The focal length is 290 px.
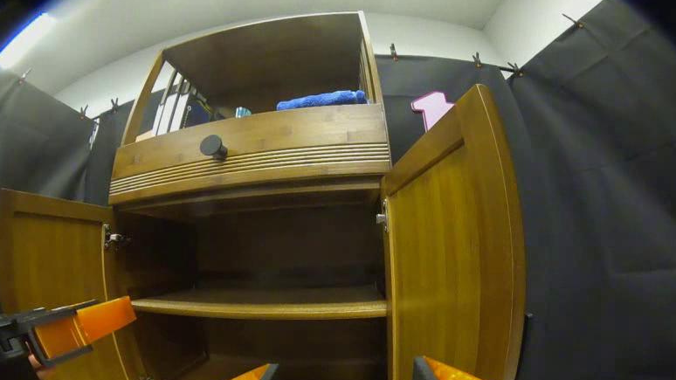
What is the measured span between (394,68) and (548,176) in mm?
753

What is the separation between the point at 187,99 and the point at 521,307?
81.7cm

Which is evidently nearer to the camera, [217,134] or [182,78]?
[217,134]

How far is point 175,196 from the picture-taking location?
471 mm

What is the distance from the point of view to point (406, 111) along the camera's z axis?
962 mm

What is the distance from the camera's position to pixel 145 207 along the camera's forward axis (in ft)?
1.58

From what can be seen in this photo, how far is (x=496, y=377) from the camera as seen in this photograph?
10.8cm

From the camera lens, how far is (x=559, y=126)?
781 millimetres

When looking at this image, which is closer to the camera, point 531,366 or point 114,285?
point 114,285

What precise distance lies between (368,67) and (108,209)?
67.1cm

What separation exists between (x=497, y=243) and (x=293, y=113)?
441mm

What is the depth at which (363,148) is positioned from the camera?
0.46m

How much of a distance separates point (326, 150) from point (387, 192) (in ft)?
0.44

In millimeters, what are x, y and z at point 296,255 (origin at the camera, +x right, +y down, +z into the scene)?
(-119, 209, 770)

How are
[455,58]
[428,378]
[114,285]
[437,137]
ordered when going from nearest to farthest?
[428,378] < [437,137] < [114,285] < [455,58]

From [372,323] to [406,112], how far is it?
2.630ft

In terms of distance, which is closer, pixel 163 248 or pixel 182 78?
pixel 163 248

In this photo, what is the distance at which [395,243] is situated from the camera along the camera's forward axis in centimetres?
38.0

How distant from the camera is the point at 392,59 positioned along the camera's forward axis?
107.7 centimetres

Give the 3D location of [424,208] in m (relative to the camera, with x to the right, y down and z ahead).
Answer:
(0.084, 0.018, 0.264)

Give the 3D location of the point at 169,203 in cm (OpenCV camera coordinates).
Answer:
(-32.4, 1.3, 47.6)

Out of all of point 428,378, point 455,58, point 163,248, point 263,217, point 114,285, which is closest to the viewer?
point 428,378

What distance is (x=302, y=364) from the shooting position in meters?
0.67
